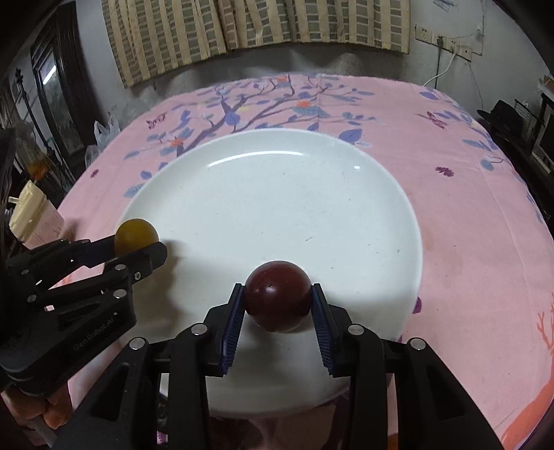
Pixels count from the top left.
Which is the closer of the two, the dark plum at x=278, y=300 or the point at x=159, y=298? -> The dark plum at x=278, y=300 is closer.
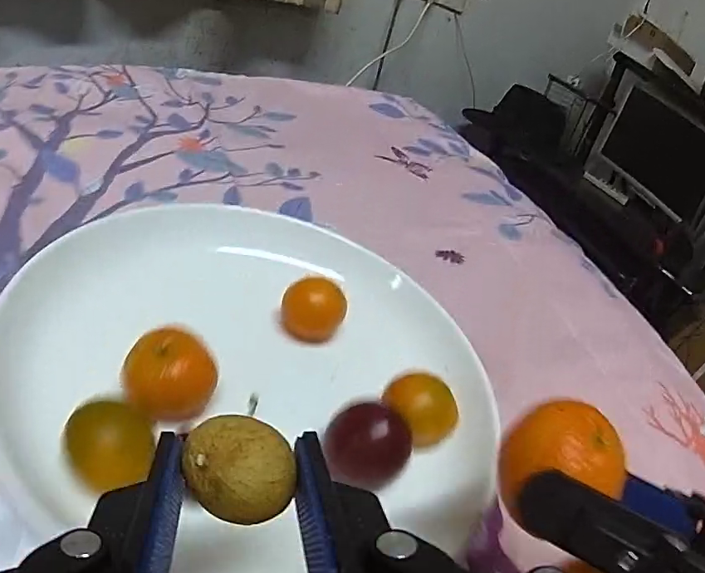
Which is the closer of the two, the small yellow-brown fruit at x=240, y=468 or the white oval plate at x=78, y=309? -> The small yellow-brown fruit is closer.
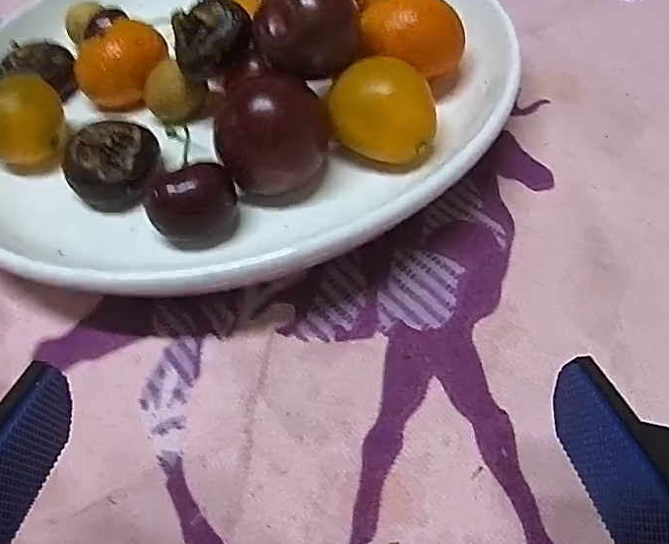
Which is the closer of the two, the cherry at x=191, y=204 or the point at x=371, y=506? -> The point at x=371, y=506 is closer.
